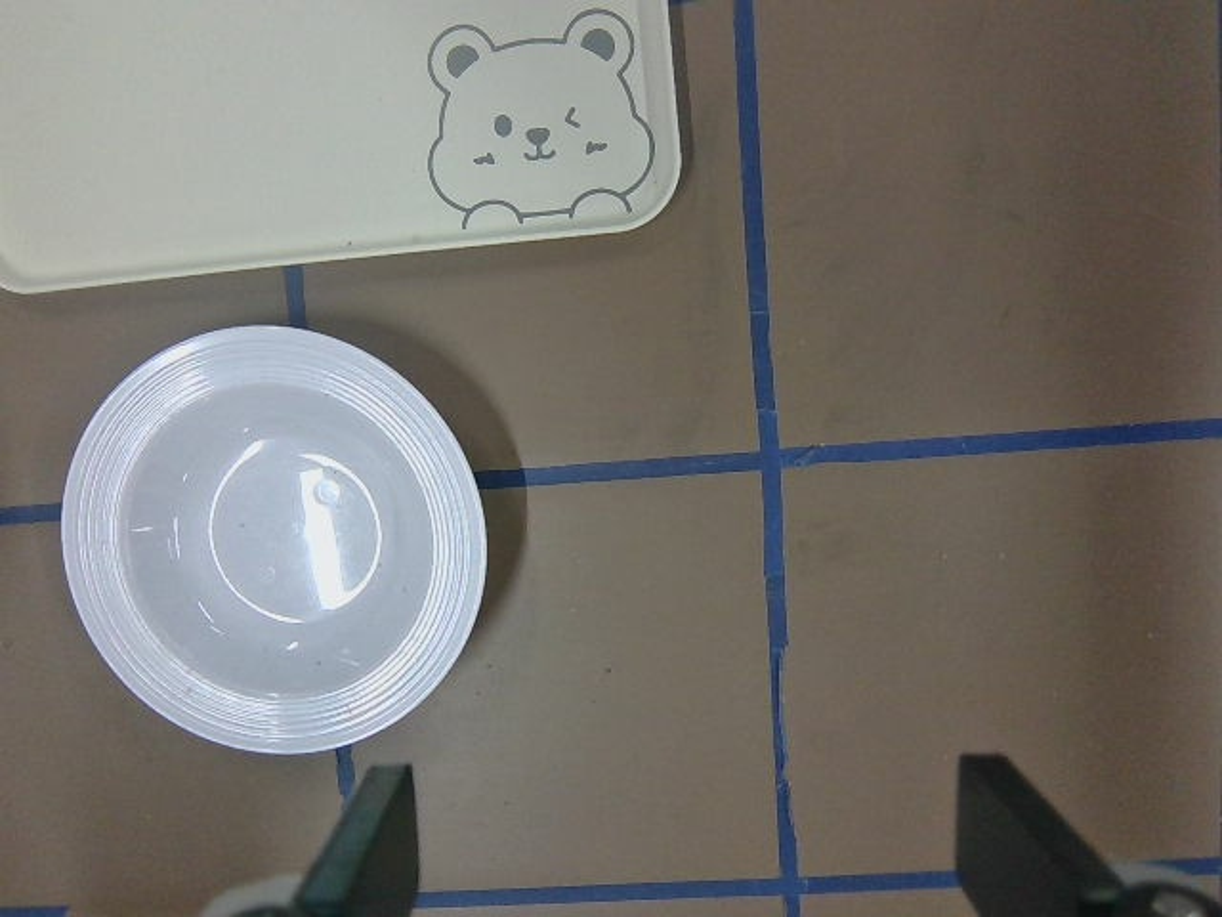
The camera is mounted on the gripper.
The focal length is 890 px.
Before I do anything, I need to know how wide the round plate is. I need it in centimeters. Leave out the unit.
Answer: 22.0
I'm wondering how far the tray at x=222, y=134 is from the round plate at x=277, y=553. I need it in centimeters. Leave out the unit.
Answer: 22.2
